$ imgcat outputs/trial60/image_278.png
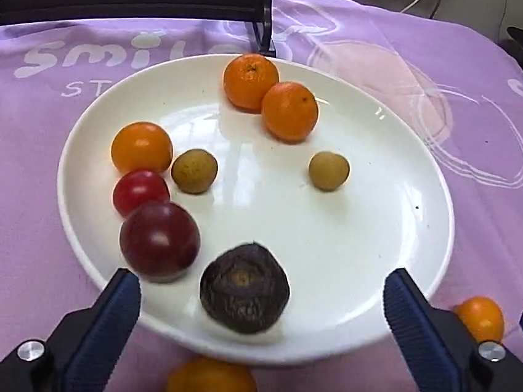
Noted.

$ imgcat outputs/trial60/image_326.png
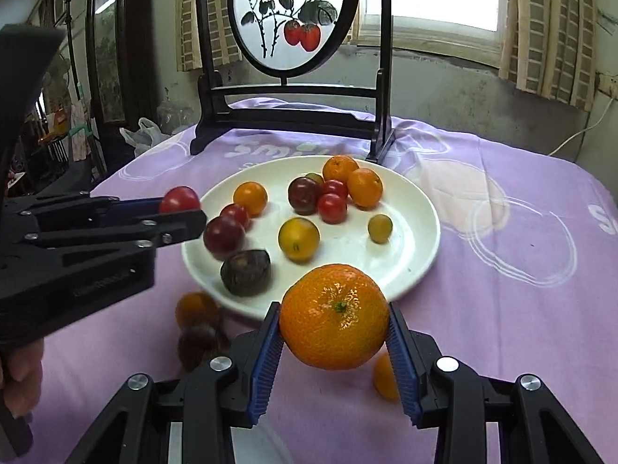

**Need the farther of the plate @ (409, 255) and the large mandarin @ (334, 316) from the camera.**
the plate

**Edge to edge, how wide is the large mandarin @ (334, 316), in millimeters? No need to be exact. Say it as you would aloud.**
forty-two millimetres

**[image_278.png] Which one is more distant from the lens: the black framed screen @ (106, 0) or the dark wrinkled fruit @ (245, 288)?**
the black framed screen

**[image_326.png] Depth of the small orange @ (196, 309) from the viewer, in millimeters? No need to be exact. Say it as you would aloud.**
one hundred ninety-six millimetres

